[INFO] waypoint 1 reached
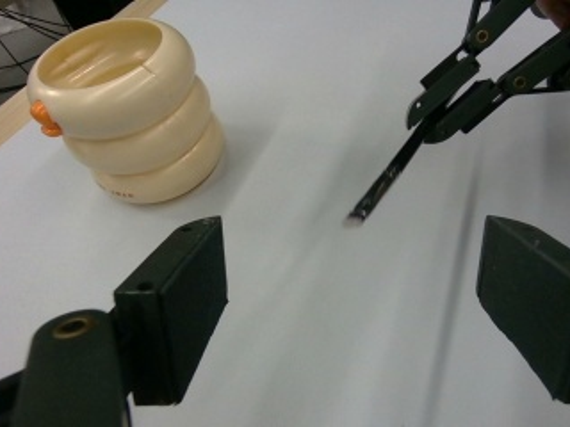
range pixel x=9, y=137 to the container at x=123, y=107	9.0 inches.
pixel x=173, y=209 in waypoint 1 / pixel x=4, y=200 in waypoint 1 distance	5.8 inches.
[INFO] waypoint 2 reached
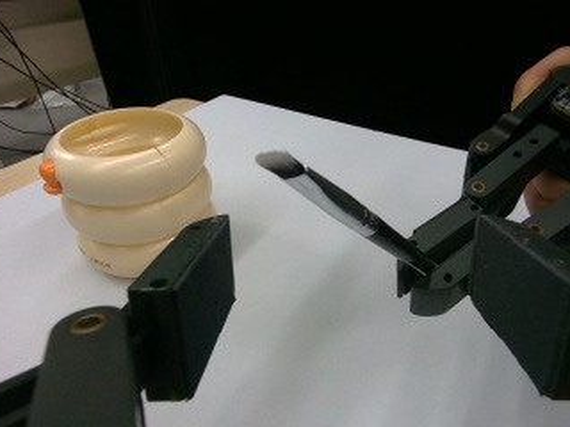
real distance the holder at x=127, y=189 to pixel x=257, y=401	5.8 inches.
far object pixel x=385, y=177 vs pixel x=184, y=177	Pixel x=385, y=177.
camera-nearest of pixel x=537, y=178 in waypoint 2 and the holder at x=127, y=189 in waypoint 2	Pixel x=537, y=178 in waypoint 2.
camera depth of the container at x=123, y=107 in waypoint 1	9.0 inches.
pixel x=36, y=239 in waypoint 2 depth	13.3 inches.
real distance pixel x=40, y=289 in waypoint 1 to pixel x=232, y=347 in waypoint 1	5.6 inches.
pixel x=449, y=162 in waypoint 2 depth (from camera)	16.6 inches.
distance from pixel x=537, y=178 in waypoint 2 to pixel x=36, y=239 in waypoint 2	14.4 inches.
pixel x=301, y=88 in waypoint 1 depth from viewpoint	14.1 inches.
